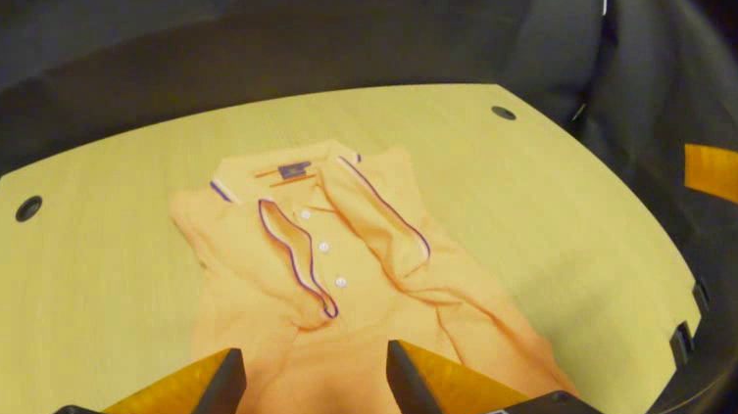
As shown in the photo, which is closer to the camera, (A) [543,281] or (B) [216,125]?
(A) [543,281]

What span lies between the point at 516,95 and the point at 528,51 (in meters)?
0.128

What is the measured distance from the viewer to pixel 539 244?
0.322 m

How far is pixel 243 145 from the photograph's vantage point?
0.399 meters

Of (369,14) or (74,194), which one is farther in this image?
(369,14)

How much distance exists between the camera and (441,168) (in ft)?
1.292

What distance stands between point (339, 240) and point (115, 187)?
1.028 feet

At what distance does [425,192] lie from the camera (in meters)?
0.356

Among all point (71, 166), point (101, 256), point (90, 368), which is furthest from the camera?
point (71, 166)

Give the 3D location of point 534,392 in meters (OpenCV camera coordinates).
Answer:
(0.152, 0.173, 0.195)

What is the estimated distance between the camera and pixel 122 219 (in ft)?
0.933

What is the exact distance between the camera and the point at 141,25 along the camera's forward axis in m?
0.280

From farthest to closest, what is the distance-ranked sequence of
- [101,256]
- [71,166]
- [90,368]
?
[71,166] → [101,256] → [90,368]

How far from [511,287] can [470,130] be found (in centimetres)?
29.5

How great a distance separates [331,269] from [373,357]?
96mm

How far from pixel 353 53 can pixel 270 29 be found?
5.32 inches

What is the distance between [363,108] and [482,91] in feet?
0.991

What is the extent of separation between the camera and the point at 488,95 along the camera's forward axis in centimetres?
58.9

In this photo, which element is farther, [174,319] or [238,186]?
[238,186]

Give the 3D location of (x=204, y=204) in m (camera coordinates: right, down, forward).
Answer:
(-0.178, -0.005, 0.307)

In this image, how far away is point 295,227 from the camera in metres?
0.291

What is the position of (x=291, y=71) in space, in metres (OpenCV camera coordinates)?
(-0.112, -0.243, 0.440)

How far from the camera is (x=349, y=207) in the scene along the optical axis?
30.3cm
